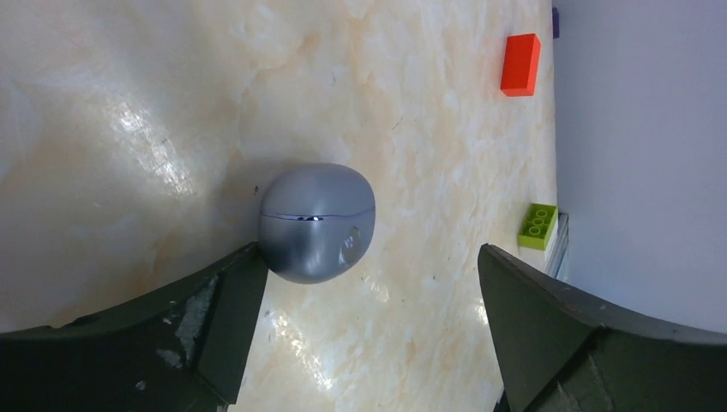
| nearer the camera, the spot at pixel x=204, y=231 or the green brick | The spot at pixel x=204, y=231. |
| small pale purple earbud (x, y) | Not in this picture. |
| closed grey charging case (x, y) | x=316, y=221 |
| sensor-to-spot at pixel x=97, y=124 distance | 10.4 centimetres. |
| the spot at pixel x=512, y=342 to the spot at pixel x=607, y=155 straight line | 61.8 centimetres. |
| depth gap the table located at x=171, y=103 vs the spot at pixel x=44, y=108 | 2.4 centimetres. |
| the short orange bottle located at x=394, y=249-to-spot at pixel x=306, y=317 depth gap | Not in the image. |
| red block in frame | True. |
